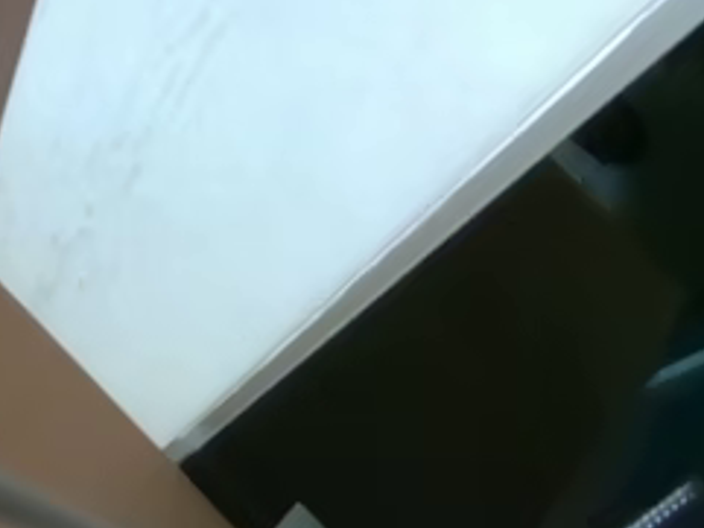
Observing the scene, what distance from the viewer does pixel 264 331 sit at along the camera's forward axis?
86.2 centimetres

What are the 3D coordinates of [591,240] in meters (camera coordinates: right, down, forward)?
(0.343, -0.034, 1.513)

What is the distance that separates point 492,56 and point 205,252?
1.160ft

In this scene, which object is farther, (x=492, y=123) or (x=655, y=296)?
(x=655, y=296)

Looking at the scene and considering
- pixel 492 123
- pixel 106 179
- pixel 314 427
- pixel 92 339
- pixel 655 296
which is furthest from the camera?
pixel 655 296

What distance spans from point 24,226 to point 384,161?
1.652 feet

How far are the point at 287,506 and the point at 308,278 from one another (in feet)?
1.442

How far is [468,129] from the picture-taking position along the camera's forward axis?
61.8 centimetres

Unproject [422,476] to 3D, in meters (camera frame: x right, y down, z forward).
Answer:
(0.077, 0.253, 1.164)

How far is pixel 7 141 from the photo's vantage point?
928 millimetres

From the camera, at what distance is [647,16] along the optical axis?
523 mm

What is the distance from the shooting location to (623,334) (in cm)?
144.2

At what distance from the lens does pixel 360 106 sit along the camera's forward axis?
0.653m

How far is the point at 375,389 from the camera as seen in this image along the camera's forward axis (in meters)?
1.204

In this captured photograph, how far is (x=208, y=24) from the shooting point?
0.685 metres

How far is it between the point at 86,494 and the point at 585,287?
0.786 metres

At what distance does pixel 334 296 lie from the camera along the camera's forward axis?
0.781 metres

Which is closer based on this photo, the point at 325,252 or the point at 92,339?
the point at 325,252

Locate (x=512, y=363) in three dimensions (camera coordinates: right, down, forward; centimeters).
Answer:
(20.2, 13.1, 131.8)

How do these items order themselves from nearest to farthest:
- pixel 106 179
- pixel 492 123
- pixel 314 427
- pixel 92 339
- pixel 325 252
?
1. pixel 492 123
2. pixel 325 252
3. pixel 106 179
4. pixel 92 339
5. pixel 314 427

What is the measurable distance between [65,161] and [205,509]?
0.460m

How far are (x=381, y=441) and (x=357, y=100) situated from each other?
0.610 meters

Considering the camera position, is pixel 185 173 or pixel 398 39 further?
pixel 185 173
